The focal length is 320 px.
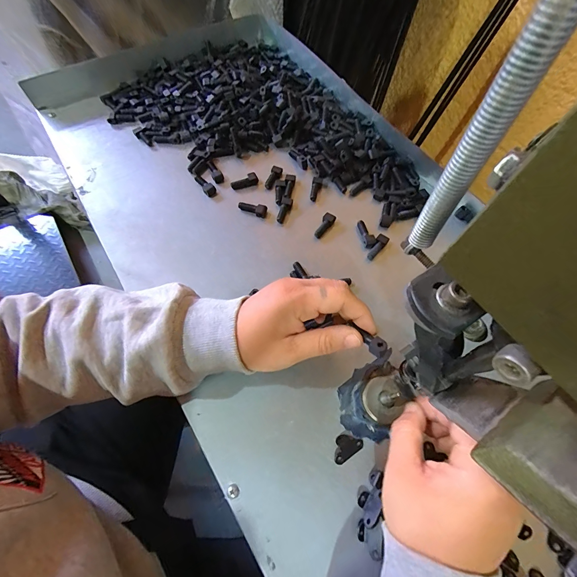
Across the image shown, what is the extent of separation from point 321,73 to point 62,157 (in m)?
0.397

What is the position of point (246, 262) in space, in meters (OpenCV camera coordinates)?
(-0.049, -0.031, 0.370)

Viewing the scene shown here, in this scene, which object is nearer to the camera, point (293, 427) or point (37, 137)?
point (293, 427)

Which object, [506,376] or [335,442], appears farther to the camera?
[335,442]

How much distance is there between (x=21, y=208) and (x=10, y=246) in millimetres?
203

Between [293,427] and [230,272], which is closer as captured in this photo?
[293,427]

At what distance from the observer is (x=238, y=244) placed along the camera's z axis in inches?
14.75

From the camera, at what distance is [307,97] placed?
1.509 ft

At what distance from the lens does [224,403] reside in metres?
0.294

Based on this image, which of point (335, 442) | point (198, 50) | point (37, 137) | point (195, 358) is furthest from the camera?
point (37, 137)

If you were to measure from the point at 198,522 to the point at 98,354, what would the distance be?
41.5cm

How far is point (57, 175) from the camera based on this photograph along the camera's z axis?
51.21 inches

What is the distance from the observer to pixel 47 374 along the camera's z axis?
0.825 feet

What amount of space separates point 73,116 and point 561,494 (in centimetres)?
63.5

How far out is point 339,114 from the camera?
0.450m

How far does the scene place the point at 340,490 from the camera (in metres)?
0.264

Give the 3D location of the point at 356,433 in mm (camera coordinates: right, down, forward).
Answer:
(61, 129, 282)

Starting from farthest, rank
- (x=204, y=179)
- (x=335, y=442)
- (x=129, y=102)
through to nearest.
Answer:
1. (x=129, y=102)
2. (x=204, y=179)
3. (x=335, y=442)

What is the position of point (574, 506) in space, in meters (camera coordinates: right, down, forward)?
(0.092, 0.070, 0.102)

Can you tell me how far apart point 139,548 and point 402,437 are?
257 mm

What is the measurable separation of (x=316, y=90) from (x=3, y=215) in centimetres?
135.2

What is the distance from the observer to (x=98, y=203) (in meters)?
0.401

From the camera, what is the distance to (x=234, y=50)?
1.728 feet
